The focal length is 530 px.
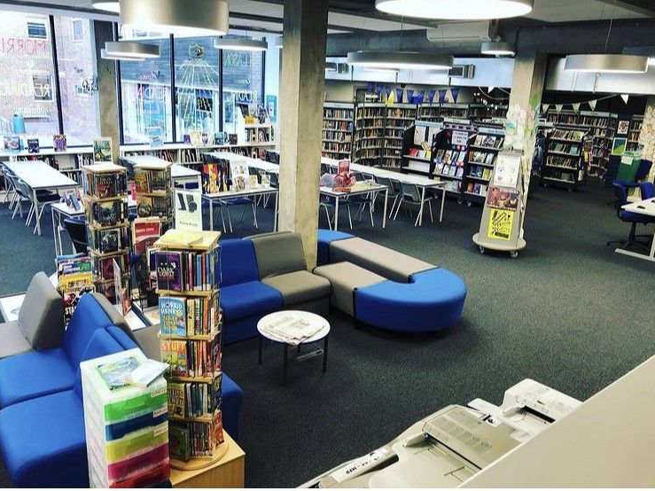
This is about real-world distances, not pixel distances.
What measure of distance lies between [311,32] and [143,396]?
504 cm

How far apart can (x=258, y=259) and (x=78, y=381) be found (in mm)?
2836

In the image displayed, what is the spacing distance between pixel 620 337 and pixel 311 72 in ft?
16.3

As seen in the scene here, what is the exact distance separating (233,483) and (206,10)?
115 inches

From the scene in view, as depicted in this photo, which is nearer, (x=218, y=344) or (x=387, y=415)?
(x=218, y=344)

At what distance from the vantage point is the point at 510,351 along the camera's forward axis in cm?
599

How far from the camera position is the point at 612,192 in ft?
52.6

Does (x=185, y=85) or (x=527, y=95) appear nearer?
(x=527, y=95)

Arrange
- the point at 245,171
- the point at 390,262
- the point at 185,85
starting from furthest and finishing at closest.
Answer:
the point at 185,85, the point at 245,171, the point at 390,262

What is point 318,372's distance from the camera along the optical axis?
538 centimetres

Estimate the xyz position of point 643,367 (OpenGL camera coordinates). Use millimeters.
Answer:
(817, -315, -1377)

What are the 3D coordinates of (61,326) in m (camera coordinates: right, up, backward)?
(-2.30, -0.70, -4.61)

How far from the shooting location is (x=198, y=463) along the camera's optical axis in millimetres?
3362

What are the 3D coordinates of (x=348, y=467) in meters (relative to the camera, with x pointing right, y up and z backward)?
(0.10, -1.04, -2.51)

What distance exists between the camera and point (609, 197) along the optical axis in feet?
50.6

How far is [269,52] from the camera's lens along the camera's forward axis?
15.7 metres

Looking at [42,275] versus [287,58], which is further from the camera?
[287,58]

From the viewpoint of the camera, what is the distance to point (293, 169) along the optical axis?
695 centimetres

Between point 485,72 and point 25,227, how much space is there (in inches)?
447

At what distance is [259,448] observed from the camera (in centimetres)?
421

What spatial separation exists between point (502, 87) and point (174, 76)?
8559 millimetres

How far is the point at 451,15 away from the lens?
2.05 meters

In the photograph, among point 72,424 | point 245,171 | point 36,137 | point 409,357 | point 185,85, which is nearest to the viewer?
point 72,424
